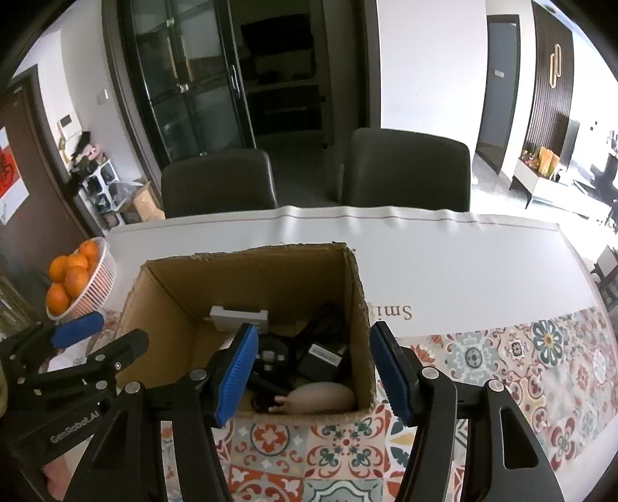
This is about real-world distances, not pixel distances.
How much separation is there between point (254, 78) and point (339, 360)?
3.24 meters

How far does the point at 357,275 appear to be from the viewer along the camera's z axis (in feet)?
0.62

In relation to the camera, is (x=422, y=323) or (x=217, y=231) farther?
(x=217, y=231)

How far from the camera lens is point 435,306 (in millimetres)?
326

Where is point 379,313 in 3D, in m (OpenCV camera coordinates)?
(0.096, 0.069, 0.332)

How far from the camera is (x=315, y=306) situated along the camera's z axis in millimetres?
286

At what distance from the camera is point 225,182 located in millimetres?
541

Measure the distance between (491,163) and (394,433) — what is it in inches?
134.00

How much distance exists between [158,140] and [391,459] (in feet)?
6.16

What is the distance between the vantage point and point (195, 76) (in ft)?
3.02

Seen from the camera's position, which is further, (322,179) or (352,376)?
(322,179)

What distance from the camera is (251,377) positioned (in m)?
0.25

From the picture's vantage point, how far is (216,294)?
26.6 centimetres

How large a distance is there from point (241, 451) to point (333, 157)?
1.58 m

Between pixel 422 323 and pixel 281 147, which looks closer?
pixel 422 323

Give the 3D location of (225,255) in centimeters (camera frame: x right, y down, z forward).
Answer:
(-8.5, -1.0, 22.2)

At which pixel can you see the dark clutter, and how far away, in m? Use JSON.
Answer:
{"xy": [305, 348], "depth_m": 0.267}

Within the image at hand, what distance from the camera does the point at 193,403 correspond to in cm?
5.9
